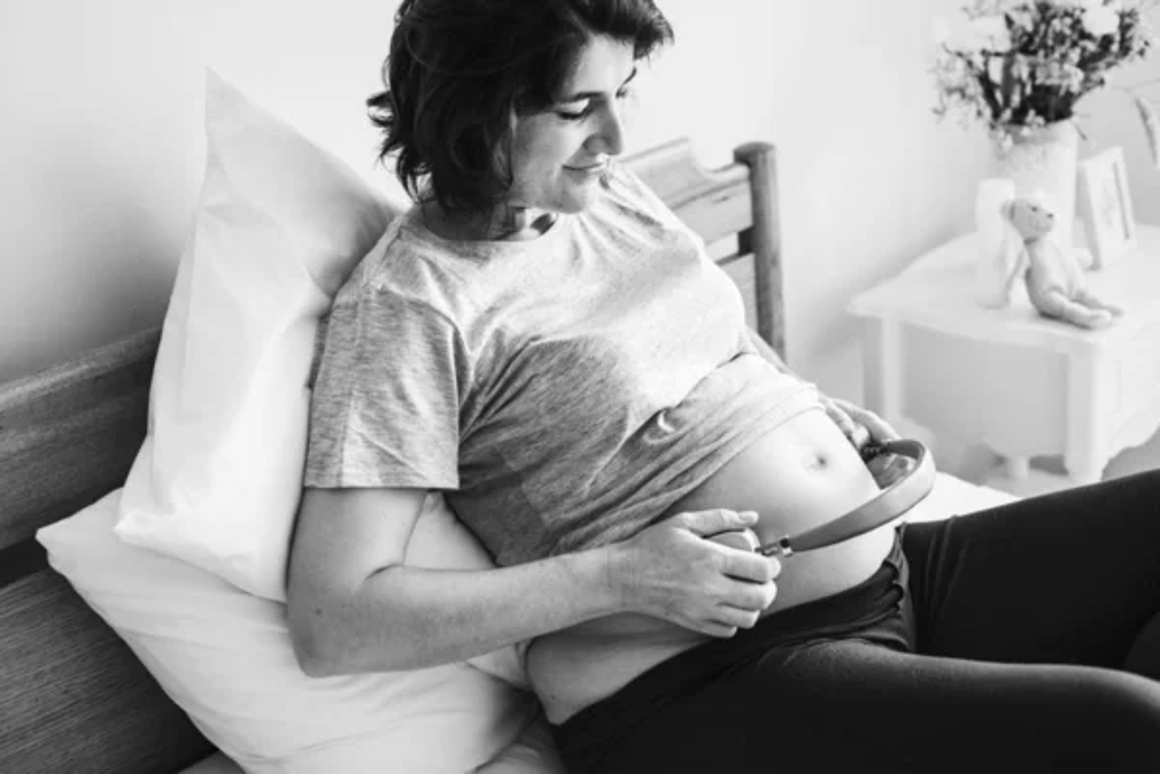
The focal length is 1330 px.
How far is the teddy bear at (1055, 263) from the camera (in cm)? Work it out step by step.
Opposite edges: (1006, 203), (1096, 329)
Physical span: about 23.3 cm
Span in pixels = sqrt((1096 - 1006)^2 + (329 - 203)^2) = 155 px
Depth = focal length * physical span / span in pixels = 1330 * 23.3 / 155 = 199.9 cm
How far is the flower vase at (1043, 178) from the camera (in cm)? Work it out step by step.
Opposite edges: (1070, 120), (1062, 242)
Physical span: about 19.9 cm
Span in pixels = sqrt((1070 - 1062)^2 + (242 - 120)^2) = 122 px
Depth = focal length * physical span / span in pixels = 1330 * 19.9 / 122 = 216.9 cm
